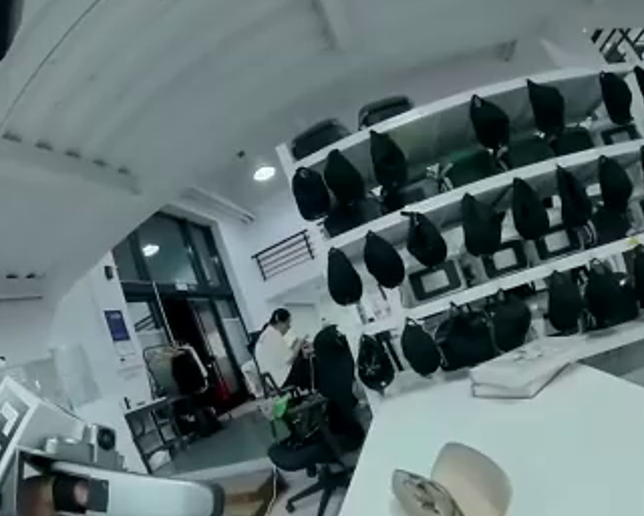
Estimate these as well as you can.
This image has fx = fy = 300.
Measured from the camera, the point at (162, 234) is 5.60 metres away.
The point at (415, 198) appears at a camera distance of 1.52 metres.
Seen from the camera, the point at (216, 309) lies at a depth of 5.74 metres.
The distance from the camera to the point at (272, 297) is 6.48 metres.
